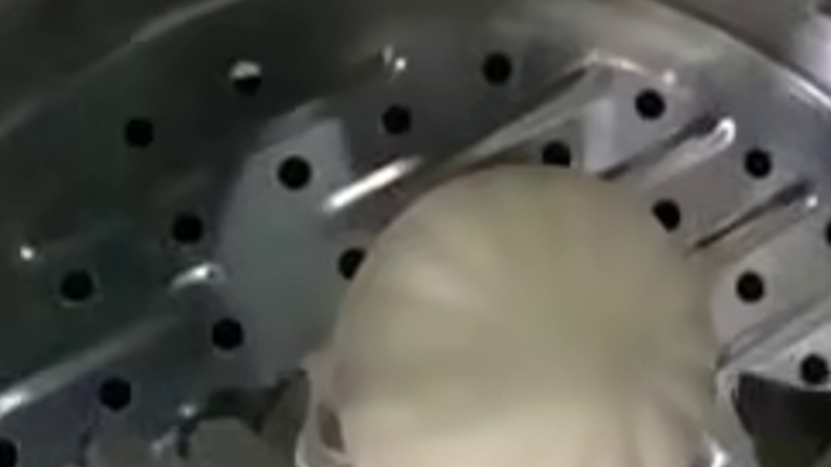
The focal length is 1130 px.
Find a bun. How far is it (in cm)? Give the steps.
Position in the image: (496, 372)
Edge pixels: (331, 334), (715, 334)
Size in the image = 715 - 331 = 384 px
True size ~ 7.3 cm
Depth = focal length * true size / size in the image = 1130 * 7.3 / 384 = 21.5 cm
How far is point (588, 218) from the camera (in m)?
0.212
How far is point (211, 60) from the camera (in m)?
0.239
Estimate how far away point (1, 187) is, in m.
0.227
